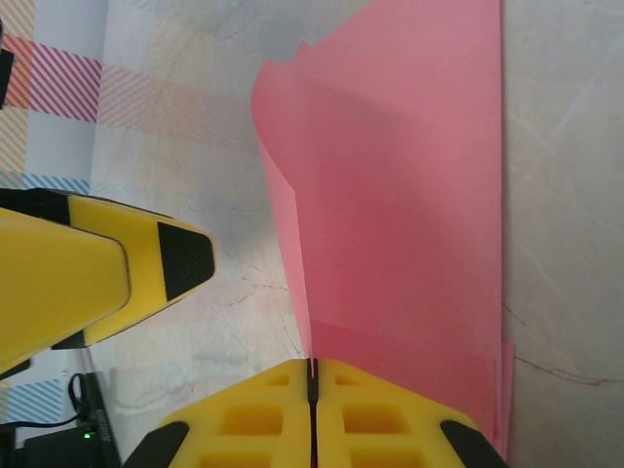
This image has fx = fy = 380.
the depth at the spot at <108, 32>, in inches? I'd estimate 18.6 in.
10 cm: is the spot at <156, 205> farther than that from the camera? yep
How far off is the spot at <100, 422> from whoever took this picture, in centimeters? 38.2 cm, roughly.
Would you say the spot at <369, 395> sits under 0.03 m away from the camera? nope
